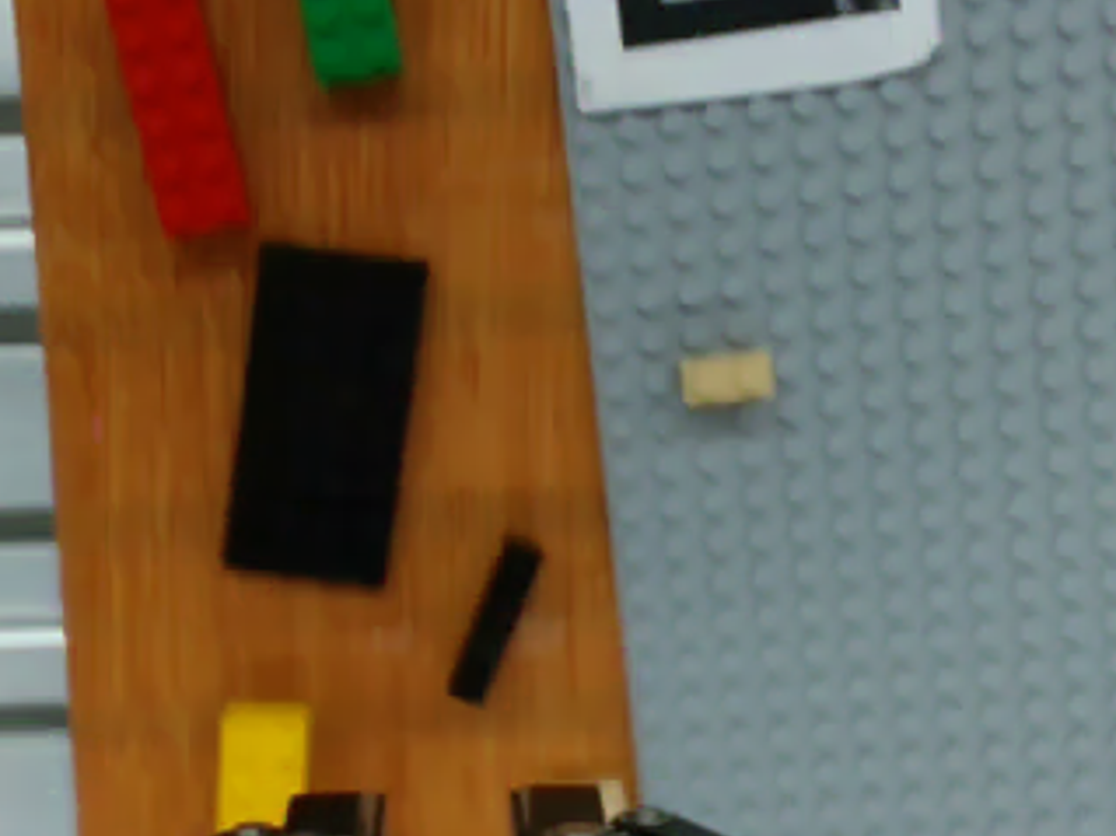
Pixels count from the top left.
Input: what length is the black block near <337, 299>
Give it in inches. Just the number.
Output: 2.4
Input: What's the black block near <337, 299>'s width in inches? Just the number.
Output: 1.2
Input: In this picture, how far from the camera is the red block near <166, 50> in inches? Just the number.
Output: 11.2
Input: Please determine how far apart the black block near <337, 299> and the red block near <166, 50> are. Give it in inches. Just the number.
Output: 2.1
